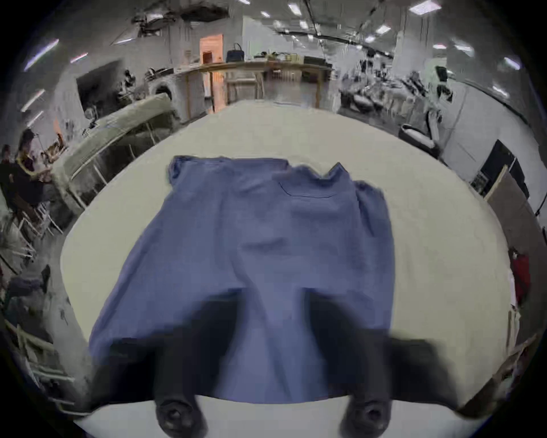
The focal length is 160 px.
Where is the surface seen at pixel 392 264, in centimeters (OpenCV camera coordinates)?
(18.6, 7.0, 20.4)

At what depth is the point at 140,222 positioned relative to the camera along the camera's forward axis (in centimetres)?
22.8

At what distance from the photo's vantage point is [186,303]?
162mm

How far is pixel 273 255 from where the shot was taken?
212mm

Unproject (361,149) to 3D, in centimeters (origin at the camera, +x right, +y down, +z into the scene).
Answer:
(28.4, -22.8, 44.4)

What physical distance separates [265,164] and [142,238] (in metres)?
0.272

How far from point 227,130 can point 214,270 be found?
0.451 m

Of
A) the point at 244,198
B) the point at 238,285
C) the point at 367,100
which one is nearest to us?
the point at 238,285

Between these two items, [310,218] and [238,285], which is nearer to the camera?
[238,285]

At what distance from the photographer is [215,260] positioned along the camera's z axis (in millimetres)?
201

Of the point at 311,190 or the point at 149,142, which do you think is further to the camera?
the point at 149,142

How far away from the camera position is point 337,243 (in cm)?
22.7

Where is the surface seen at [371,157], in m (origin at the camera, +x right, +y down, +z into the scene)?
(0.301, -0.190, 0.417)

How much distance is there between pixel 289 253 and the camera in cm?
21.5

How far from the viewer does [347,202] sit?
0.271 m

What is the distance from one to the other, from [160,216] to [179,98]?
229.7 cm

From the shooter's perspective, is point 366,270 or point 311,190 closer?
point 366,270

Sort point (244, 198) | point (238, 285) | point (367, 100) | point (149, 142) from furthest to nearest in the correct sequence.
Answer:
point (367, 100) → point (149, 142) → point (244, 198) → point (238, 285)

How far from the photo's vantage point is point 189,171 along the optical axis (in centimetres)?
30.5

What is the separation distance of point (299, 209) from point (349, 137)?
0.435 meters

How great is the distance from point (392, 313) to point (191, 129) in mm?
729

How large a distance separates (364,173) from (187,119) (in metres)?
2.299

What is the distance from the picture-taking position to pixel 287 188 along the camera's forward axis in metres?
0.293
